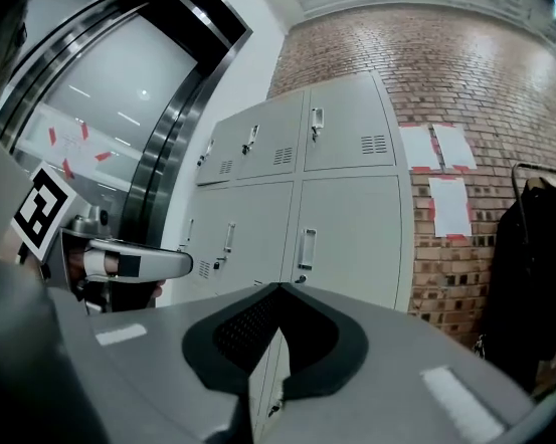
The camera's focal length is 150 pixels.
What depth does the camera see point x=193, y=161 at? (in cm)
Roughly 73.7 cm from the viewpoint.
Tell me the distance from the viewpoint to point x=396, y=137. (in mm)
It's about 314 mm away.
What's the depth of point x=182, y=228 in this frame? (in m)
Roughly 0.720 m.
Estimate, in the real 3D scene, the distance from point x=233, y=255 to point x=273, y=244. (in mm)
About 164 mm.
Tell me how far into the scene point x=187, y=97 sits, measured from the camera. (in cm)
It's 78.0 cm away.
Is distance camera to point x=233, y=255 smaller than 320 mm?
nope
